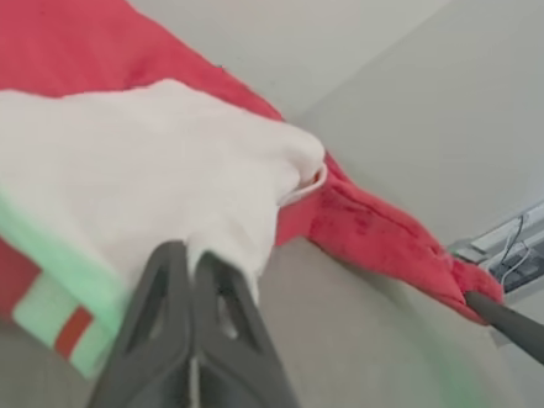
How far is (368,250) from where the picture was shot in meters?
0.394

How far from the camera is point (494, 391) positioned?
0.512 m

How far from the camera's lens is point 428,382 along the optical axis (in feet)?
1.368

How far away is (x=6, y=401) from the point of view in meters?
0.152

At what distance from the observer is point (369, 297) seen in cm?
41.8
